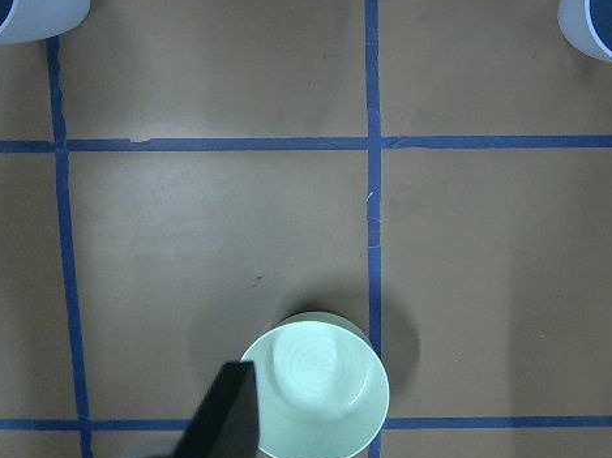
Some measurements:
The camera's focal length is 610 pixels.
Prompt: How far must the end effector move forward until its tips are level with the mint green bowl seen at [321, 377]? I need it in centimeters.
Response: For the fingertips to be even with the mint green bowl seen at [321, 377], the arm must advance 32.5 centimeters.

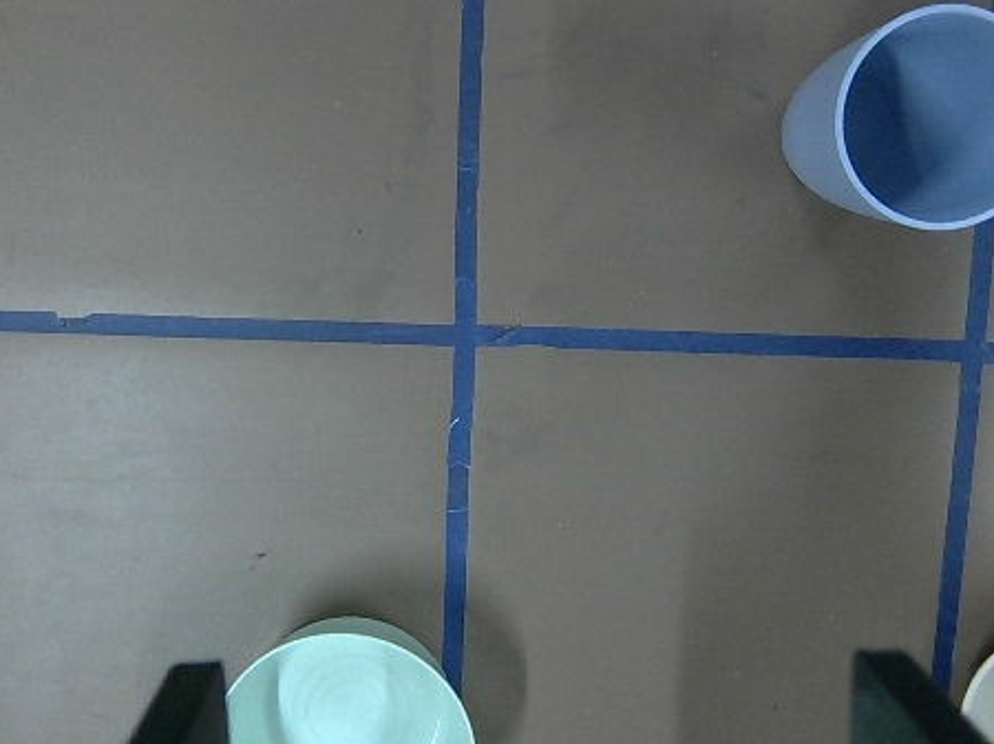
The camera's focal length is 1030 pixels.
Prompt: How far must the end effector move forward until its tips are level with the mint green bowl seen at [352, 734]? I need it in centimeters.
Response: For the fingertips to be even with the mint green bowl seen at [352, 734], the arm must advance 32.0 centimeters.

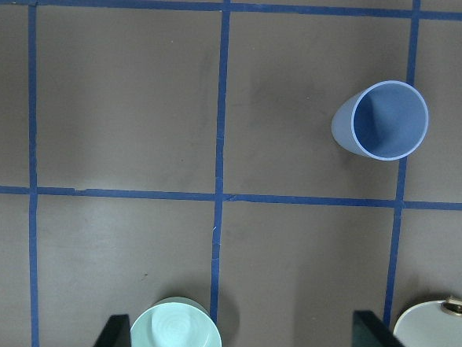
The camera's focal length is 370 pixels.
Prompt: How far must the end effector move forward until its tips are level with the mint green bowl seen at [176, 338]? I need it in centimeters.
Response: For the fingertips to be even with the mint green bowl seen at [176, 338], the arm must advance 32.3 centimeters.

